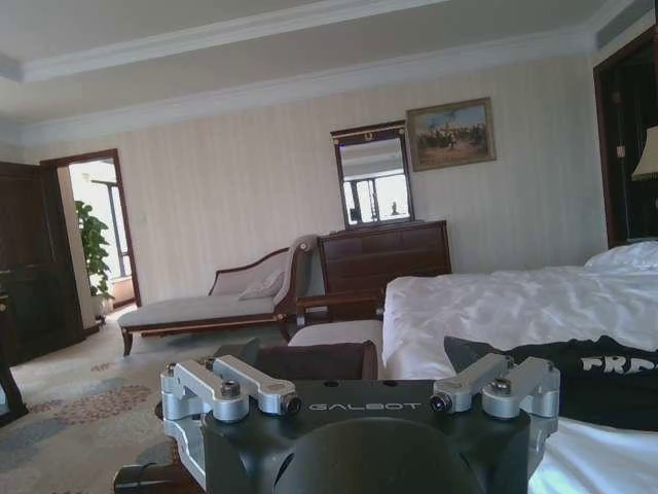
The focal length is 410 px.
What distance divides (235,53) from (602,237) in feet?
12.169

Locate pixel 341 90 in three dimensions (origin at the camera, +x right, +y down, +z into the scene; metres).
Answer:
(0.108, -1.599, 3.984)

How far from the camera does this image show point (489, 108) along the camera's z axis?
3.837 metres

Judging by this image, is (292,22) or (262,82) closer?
(292,22)

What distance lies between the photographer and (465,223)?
3.957 m

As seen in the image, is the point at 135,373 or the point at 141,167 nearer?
the point at 135,373

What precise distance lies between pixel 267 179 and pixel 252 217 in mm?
421

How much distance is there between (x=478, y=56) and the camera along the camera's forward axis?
12.519 feet

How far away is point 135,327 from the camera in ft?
11.927

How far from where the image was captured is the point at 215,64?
347.6 centimetres

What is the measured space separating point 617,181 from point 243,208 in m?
3.550

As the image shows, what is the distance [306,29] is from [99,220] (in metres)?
3.880

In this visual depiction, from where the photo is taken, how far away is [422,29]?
333.2 cm

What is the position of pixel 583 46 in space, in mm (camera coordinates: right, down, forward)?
(2328, -1896, 3706)

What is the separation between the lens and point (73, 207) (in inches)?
186.29

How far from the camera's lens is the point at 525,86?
379.3 centimetres

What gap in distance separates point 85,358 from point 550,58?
514.6 cm

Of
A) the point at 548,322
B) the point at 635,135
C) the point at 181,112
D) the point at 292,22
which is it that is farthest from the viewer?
the point at 181,112

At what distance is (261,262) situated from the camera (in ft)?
13.393

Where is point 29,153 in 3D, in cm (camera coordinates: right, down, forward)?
(-331.9, -108.5, 442.0)

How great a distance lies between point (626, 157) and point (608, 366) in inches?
146.59

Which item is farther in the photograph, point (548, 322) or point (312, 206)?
point (312, 206)

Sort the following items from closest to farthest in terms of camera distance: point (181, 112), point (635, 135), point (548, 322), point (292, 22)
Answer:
point (548, 322), point (292, 22), point (635, 135), point (181, 112)
